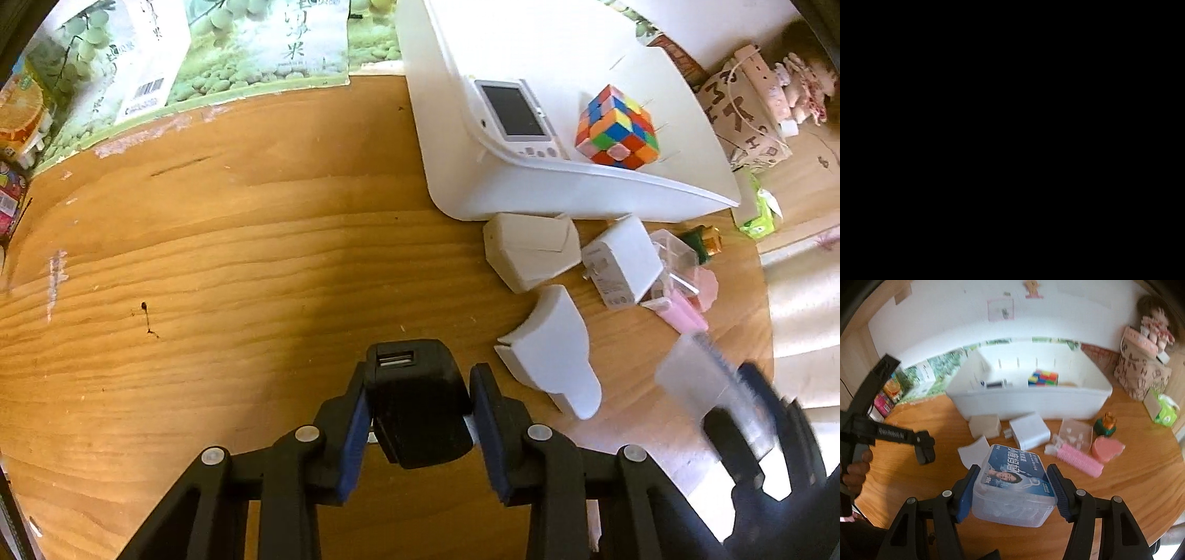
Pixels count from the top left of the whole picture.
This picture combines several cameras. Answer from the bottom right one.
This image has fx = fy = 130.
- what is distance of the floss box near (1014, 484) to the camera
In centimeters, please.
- about 8.9 centimeters
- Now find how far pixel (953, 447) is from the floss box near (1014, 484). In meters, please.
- about 0.200 meters
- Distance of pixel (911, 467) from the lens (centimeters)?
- about 22.3 centimeters
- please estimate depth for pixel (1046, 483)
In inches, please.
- about 3.8 inches
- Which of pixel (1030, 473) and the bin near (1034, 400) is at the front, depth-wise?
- pixel (1030, 473)
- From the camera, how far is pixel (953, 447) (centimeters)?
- about 24.7 centimeters
